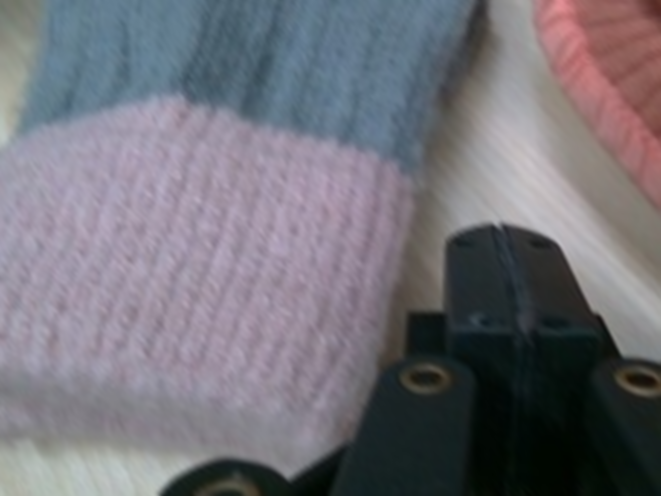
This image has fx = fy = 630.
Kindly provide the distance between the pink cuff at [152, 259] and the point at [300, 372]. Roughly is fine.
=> around 36 mm
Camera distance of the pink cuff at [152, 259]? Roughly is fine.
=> around 125 mm
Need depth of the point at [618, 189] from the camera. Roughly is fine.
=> around 129 mm
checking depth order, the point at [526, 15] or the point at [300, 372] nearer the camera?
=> the point at [300, 372]
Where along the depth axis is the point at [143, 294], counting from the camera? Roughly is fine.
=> around 123 mm
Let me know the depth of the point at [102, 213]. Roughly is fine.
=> around 129 mm
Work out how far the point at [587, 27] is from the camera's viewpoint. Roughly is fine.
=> around 123 mm
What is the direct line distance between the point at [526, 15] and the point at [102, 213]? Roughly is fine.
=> around 107 mm
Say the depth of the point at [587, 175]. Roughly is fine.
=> around 132 mm
